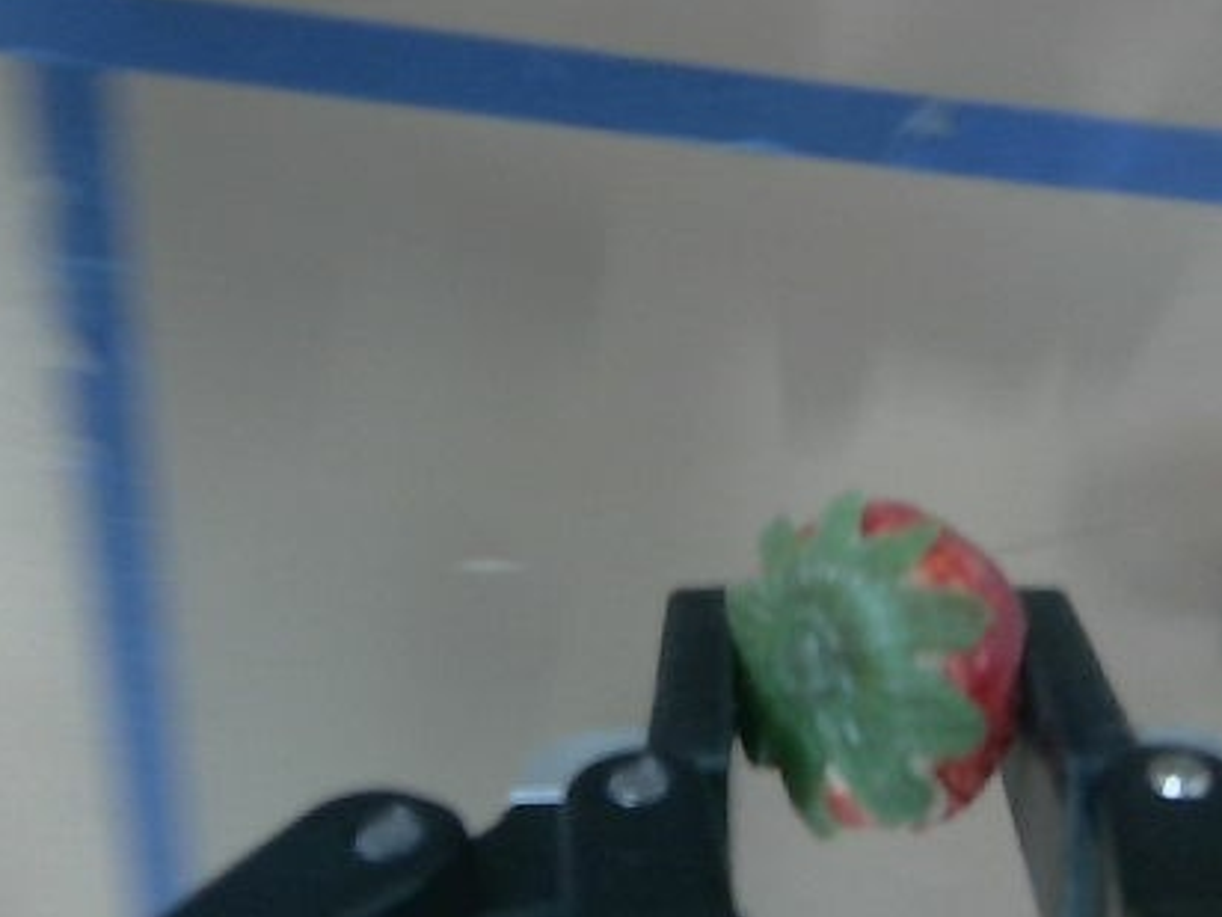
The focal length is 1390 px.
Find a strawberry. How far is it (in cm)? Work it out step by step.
Position in the image: (876, 627)
Edges: (858, 495), (906, 827)
Size in pixels = √((906 - 858)² + (827 - 495)²) = 335 px
Actual size ≈ 3.6 cm
Depth = focal length × actual size / size in pixels = 1390 × 3.6 / 335 = 14.9 cm
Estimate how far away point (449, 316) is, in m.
0.161
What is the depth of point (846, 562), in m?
0.148
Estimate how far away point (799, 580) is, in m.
0.150
